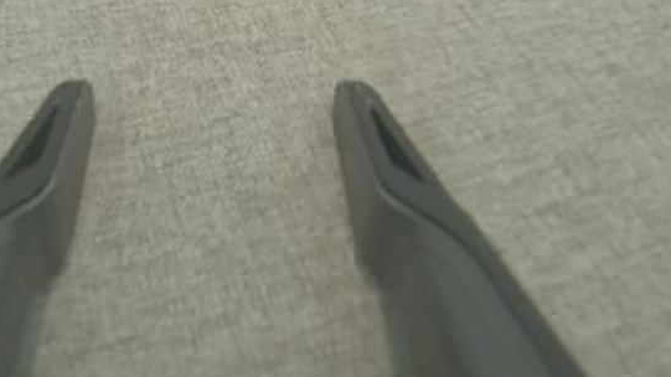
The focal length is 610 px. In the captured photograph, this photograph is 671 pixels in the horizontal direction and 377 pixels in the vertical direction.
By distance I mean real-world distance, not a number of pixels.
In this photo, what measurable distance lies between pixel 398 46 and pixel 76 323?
0.07m

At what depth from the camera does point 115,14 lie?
0.350ft

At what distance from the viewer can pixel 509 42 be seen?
0.397 feet

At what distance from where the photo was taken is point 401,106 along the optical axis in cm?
10.8

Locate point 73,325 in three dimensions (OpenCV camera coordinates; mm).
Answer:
(-35, 19, 80)

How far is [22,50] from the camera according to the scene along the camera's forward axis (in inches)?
3.88

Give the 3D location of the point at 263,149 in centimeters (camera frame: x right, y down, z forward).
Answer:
(-1.1, -0.6, 9.8)

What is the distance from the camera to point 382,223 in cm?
8.6

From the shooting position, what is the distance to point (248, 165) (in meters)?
0.10

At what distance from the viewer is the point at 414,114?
0.355ft

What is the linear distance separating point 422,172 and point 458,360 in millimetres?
26

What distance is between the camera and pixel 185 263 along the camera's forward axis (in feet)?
0.29

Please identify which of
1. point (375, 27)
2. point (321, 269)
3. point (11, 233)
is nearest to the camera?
point (11, 233)

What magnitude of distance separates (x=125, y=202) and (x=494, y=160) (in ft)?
0.20

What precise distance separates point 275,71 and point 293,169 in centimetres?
2.0

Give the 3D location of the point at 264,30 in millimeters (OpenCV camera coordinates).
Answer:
(-13, -30, 112)

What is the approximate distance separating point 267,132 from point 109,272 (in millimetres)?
34

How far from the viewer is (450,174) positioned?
4.08 inches

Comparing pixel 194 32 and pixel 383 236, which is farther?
pixel 194 32

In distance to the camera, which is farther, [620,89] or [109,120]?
[620,89]

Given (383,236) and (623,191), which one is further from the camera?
(623,191)

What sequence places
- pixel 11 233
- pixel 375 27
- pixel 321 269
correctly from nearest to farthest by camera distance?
pixel 11 233
pixel 321 269
pixel 375 27

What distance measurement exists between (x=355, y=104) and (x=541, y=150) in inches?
1.31
